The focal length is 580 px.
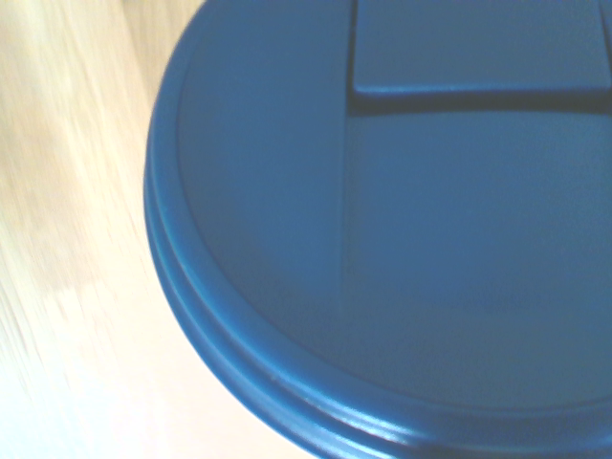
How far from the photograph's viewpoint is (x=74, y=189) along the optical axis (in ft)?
1.12

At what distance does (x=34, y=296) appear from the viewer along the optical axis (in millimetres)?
366

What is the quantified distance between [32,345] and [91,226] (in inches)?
3.70

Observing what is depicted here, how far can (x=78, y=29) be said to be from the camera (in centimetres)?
31.2

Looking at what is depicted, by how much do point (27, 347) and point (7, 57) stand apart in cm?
18.2

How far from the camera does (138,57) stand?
318 millimetres

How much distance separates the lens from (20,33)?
0.31 metres

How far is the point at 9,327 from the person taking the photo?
0.37 metres

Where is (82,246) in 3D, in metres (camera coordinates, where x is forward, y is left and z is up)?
(0.356, 0.137, -0.013)

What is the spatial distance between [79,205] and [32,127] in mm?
50

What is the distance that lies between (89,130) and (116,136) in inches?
0.58

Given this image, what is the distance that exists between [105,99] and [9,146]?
2.46 inches

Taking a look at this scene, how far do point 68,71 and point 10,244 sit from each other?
0.369 ft

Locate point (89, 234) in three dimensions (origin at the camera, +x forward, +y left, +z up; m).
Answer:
(0.354, 0.132, -0.006)

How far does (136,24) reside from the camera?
312mm

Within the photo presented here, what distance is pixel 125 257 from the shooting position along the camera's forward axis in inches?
14.20

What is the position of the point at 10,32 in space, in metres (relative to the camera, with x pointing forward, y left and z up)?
(0.312, 0.158, 0.102)

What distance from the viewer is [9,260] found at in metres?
0.36
